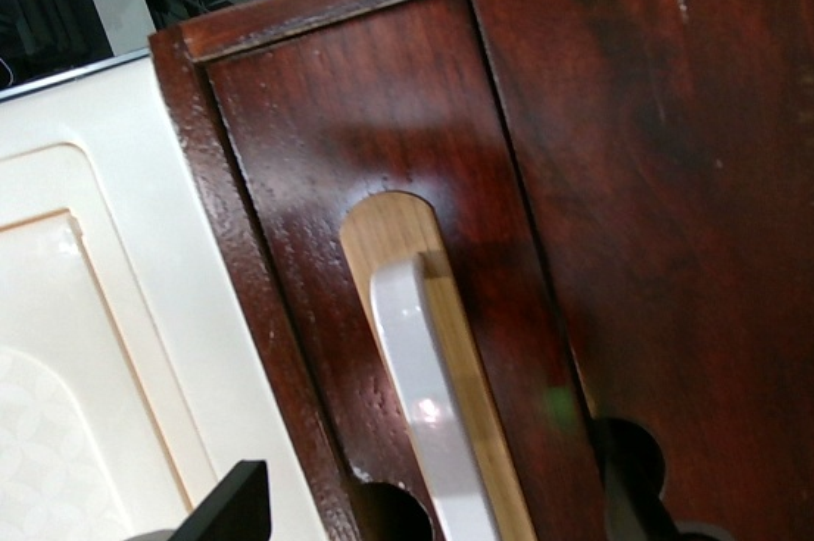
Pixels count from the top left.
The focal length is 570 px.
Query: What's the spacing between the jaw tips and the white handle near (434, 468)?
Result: 1.0 centimetres
